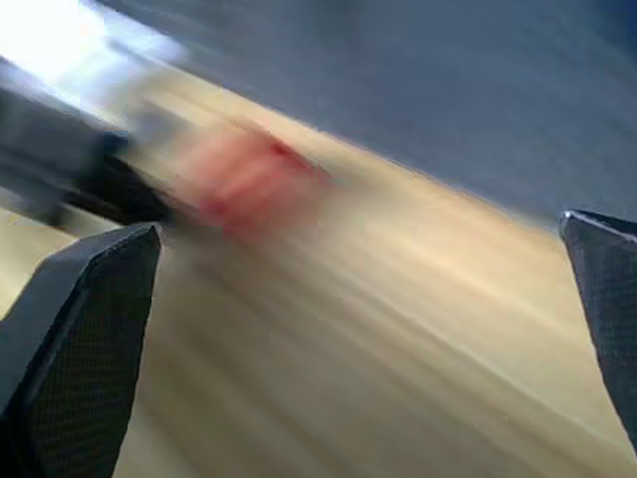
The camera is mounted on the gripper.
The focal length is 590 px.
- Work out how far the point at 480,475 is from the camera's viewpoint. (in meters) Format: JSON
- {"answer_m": 0.256}
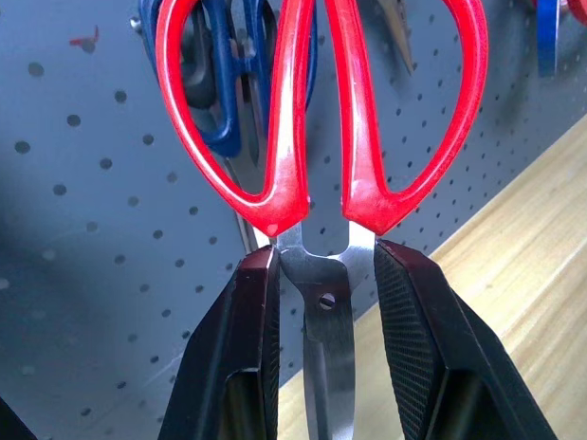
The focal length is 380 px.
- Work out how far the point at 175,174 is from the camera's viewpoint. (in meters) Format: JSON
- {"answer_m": 0.202}
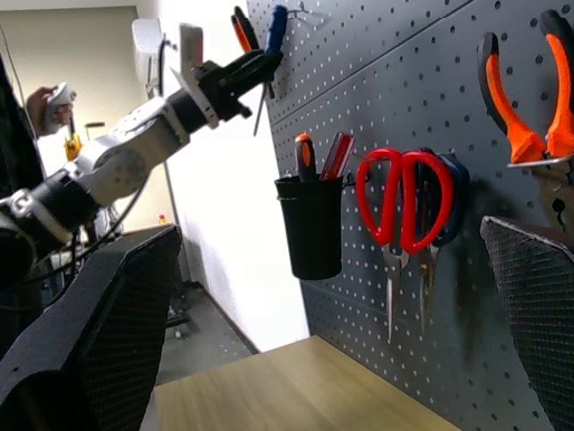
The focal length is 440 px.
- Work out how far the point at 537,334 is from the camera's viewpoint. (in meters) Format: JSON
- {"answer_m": 0.082}
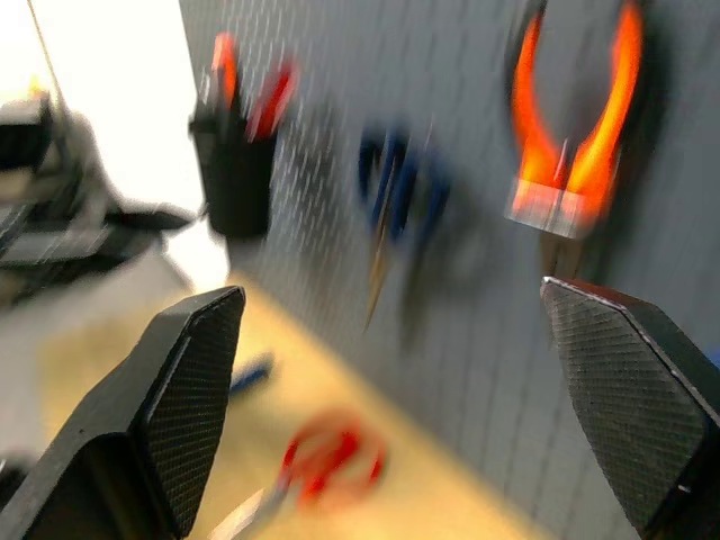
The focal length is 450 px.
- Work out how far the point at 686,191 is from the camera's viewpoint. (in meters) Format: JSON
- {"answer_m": 0.178}
